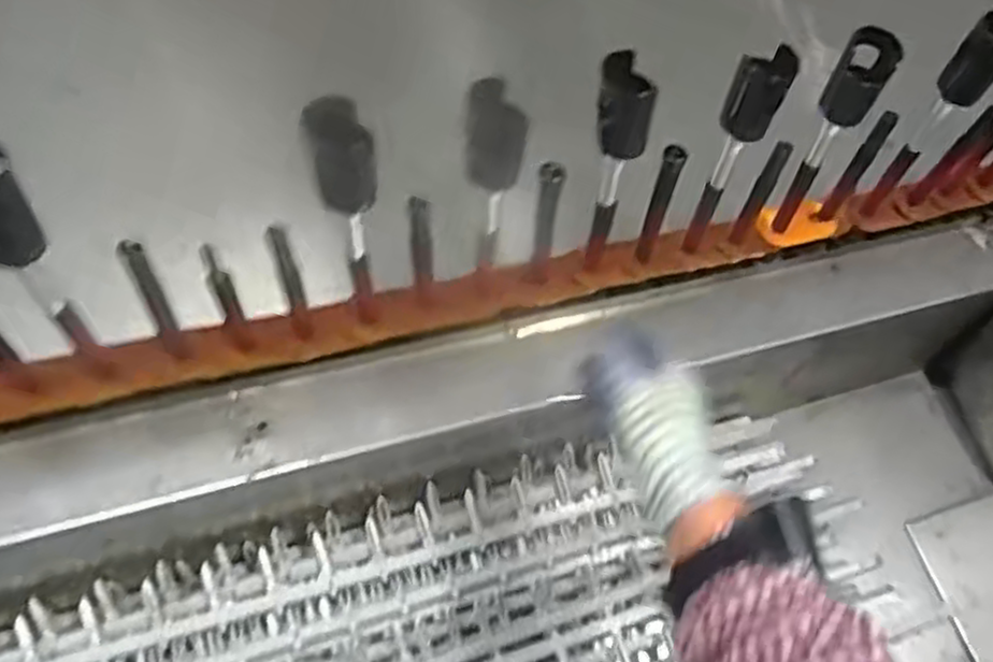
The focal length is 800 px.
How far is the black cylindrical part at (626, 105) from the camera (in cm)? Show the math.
Edge pixels: (630, 49), (618, 160)
Actual span ~ 8.2 cm
Span in the image = sqrt((630 - 618)**2 + (160 - 49)**2) = 112 px
Depth = focal length * actual span / span in the image = 800 * 8.2 / 112 = 58.6 cm
